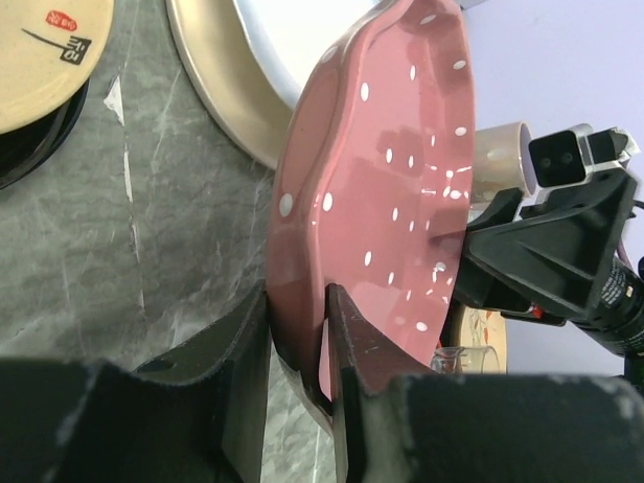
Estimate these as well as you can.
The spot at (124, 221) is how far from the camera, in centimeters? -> around 21.2 centimetres
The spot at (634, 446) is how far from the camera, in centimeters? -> around 3.0 centimetres
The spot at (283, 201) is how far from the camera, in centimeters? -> around 12.9 centimetres
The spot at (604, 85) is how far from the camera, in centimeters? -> around 60.6 centimetres
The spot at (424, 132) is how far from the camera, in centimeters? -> around 23.8 centimetres
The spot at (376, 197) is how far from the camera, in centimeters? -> around 20.4 centimetres
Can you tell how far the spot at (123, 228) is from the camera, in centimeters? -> around 21.1 centimetres
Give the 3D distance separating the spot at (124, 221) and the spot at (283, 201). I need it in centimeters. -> around 12.3 centimetres
